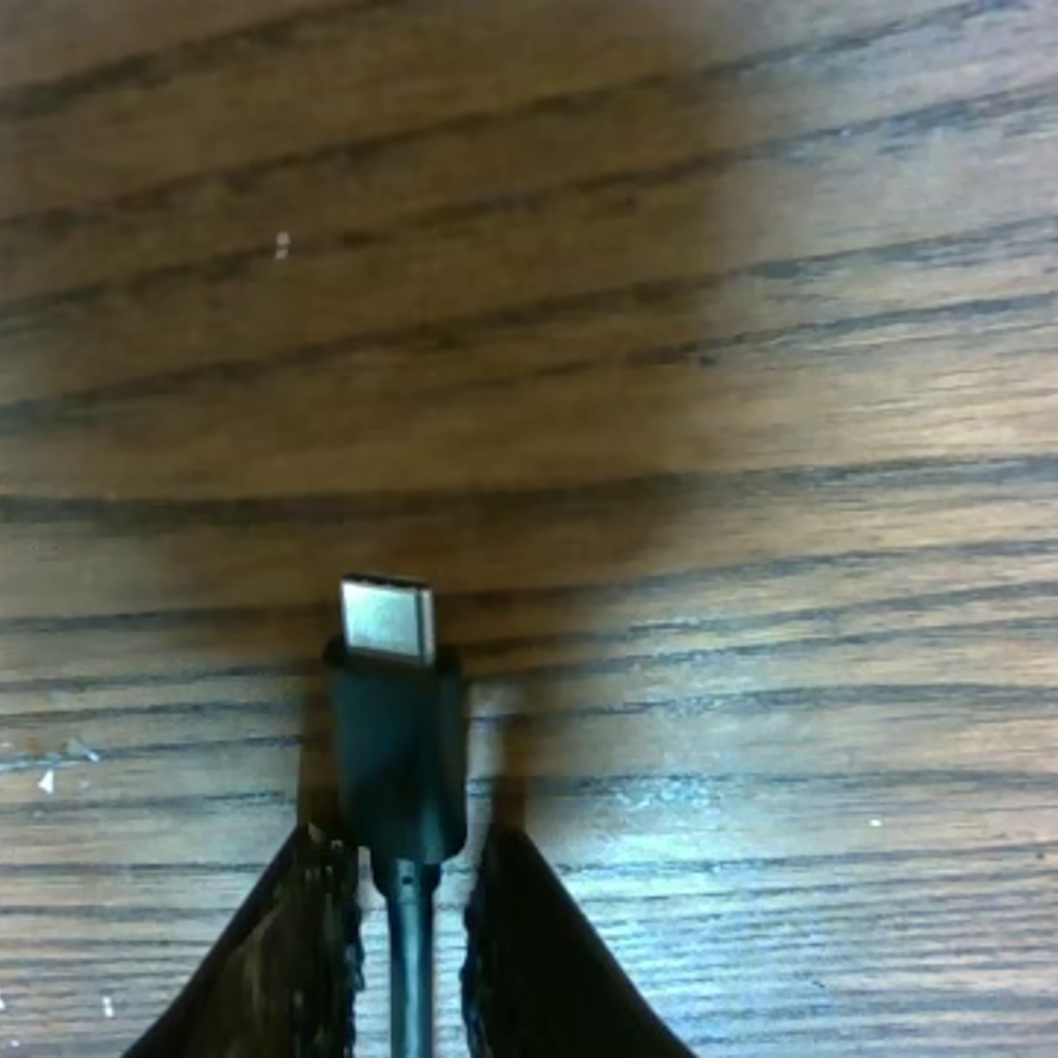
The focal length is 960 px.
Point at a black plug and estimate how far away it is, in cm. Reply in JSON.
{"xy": [395, 671], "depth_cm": 8.4}
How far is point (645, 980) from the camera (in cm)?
10.2
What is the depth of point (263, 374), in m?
0.076
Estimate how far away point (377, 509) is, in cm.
8.1
